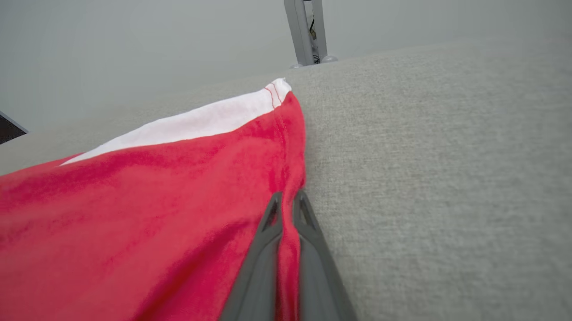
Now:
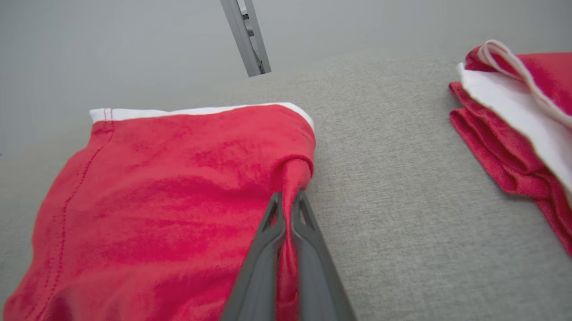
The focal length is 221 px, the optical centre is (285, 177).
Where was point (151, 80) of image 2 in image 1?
[175, 53]
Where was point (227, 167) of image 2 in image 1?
moved
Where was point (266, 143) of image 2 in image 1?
moved
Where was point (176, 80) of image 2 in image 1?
[205, 56]
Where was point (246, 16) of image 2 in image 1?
out of view
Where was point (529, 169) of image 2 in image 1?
out of view
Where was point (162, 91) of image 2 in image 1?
[188, 68]
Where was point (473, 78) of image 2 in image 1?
out of view
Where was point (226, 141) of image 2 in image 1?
moved
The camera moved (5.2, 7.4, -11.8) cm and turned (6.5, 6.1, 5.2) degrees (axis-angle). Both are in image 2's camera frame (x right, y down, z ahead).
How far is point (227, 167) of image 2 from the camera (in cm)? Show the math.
Same point in image 1: it moved, so can't triangulate
Depth: about 12.3 cm
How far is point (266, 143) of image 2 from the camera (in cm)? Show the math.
Same point in image 1: it moved, so can't triangulate
Depth: about 12.2 cm
